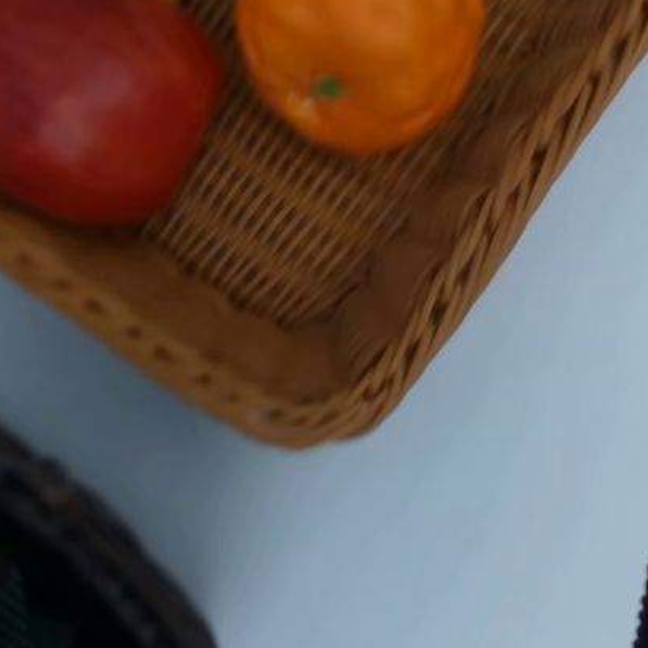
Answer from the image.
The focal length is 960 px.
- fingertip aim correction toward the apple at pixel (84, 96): left by 62mm, up by 38mm
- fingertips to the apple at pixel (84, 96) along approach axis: 167mm
